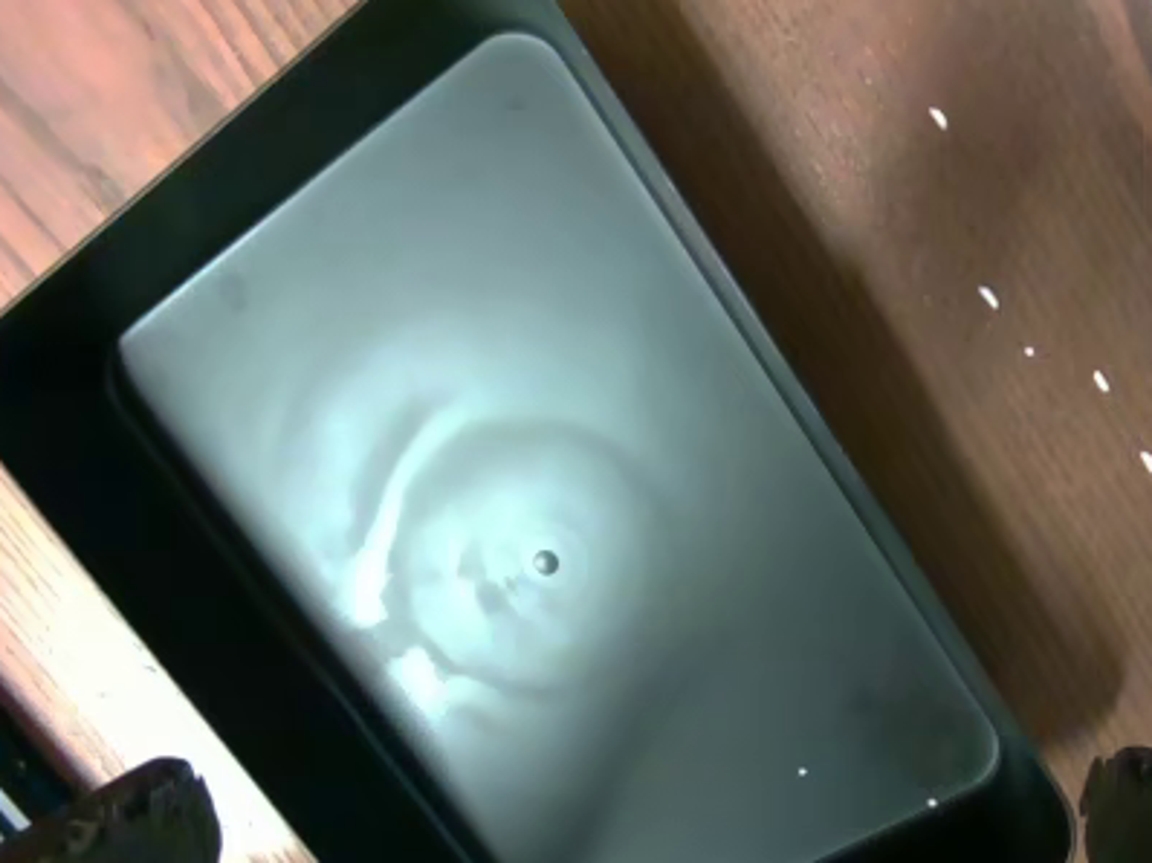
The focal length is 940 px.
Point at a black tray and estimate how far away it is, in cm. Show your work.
Pixel: (406, 430)
Opposite edges: (233, 746), (798, 383)
Apparent size = sqrt((798 - 233)^2 + (746 - 383)^2) = 672 px
Actual size ≈ 18.6 cm
Depth = focal length * actual size / apparent size = 940 * 18.6 / 672 = 26.0 cm
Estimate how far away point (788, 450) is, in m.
0.26
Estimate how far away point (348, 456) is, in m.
0.28
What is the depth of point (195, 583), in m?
0.28
